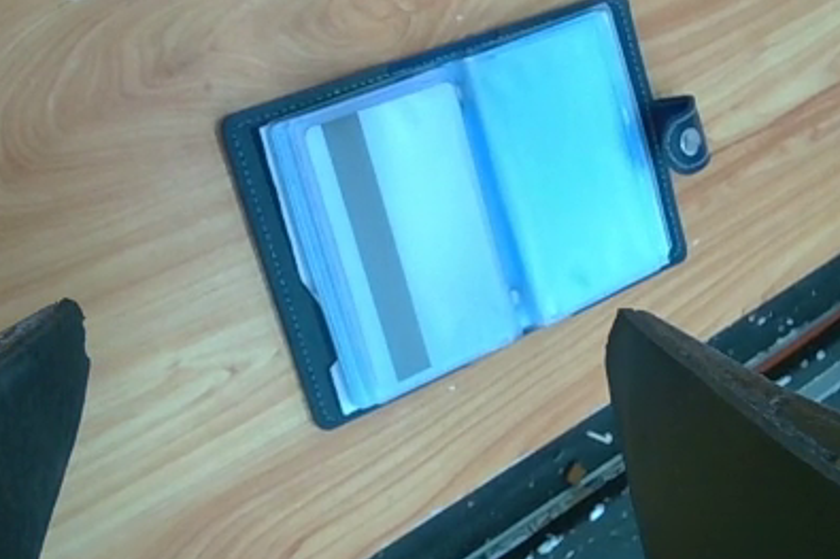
### How wide must the gripper open to fit around the card holder (inches)? Tell me briefly.
About 3.9 inches, judging by the image.

### Let me know the depth of the card holder. I need it in inches. Tell me briefly.
It's roughly 11.7 inches from the lens.

